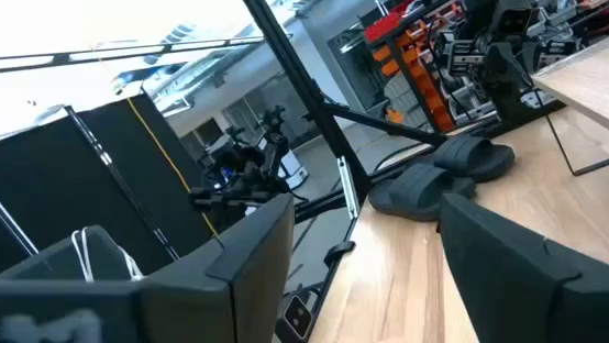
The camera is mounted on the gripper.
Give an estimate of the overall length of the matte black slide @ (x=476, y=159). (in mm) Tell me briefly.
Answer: 124 millimeters or so.
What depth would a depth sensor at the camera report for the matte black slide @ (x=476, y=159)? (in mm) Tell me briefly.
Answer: About 602 millimeters from the camera.
